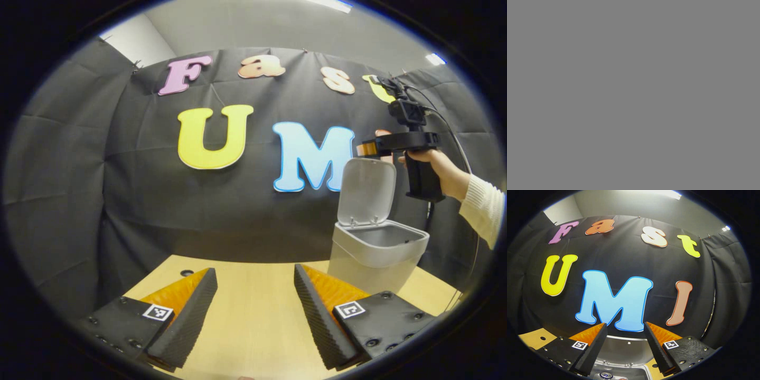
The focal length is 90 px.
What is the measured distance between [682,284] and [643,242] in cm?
34.1

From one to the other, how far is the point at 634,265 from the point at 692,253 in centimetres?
47.1

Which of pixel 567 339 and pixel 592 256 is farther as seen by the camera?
pixel 592 256

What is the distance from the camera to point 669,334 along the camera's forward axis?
3.70 inches

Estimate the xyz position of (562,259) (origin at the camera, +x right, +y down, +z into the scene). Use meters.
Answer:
(-0.416, -0.183, 0.344)

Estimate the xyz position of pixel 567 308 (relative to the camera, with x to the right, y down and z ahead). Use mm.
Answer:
(-339, 139, 319)

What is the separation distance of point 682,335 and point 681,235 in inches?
33.60

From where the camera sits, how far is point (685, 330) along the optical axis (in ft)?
1.292

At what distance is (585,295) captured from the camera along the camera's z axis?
0.331m

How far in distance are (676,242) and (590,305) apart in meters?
0.682

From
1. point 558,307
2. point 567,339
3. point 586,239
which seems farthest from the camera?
point 586,239

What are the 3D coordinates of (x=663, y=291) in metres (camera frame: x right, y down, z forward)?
(0.141, 0.036, 0.379)

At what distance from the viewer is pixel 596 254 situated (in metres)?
0.379

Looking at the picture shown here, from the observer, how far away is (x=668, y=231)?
48.7cm

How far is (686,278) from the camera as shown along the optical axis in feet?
1.354

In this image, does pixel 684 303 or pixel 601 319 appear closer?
pixel 601 319

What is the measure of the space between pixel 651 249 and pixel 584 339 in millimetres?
491

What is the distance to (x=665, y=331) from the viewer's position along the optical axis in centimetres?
10.3

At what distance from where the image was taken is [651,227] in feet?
1.556

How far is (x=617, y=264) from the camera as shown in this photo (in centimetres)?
37.9

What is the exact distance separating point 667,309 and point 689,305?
0.166 metres

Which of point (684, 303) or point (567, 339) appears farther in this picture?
point (684, 303)

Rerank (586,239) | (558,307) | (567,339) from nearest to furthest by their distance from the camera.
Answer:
(567,339)
(558,307)
(586,239)
